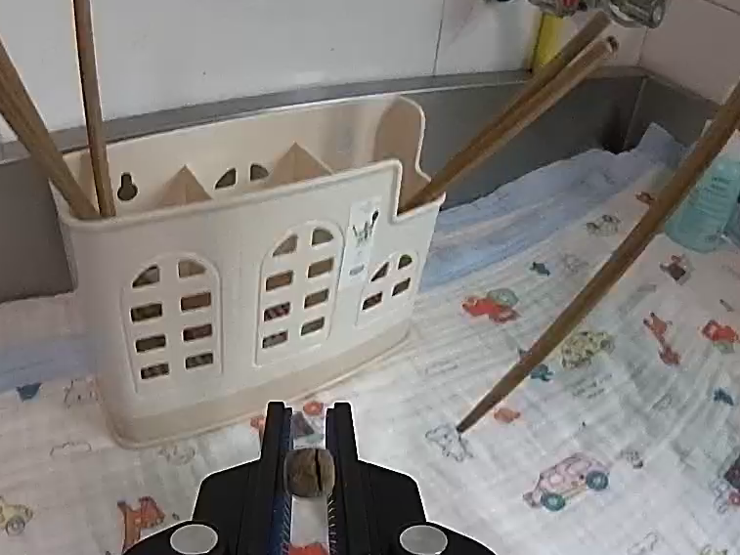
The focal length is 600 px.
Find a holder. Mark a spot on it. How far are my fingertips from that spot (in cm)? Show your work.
Where the fingertips would meet: at (311, 425), depth: about 13.1 cm
Holder: at (252, 272), depth: about 26.2 cm
Forward = object depth - fingertip depth = 26.2 - 13.1 = 13.1 cm
Right of the fingertips: about -2.6 cm
Down from the fingertips: about -3.3 cm
Distance = sqrt(forward^2 + right^2 + down^2) = sqrt(13.1^2 + (-2.6)^2 + (-3.3)^2) = 13.8 cm
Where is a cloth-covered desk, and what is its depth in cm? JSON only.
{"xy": [648, 419], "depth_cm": 33.2}
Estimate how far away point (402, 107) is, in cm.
32.7
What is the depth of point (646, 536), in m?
0.27
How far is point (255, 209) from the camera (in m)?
0.24
